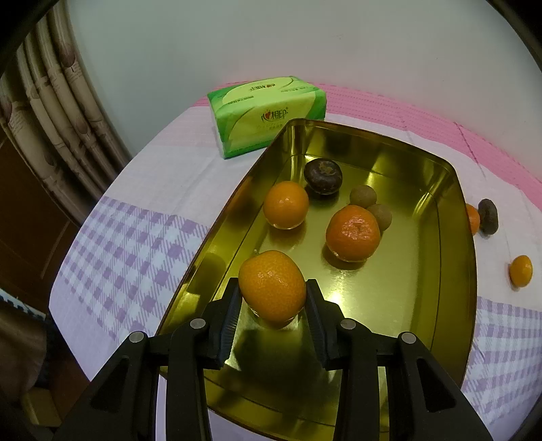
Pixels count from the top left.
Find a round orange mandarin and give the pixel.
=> (272, 286)
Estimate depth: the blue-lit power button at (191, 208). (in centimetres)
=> No blue-lit power button in view, so I can't say.
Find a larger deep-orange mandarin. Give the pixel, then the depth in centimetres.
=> (353, 232), 13.5 cm
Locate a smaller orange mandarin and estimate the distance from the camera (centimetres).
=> (286, 204), 15.5 cm
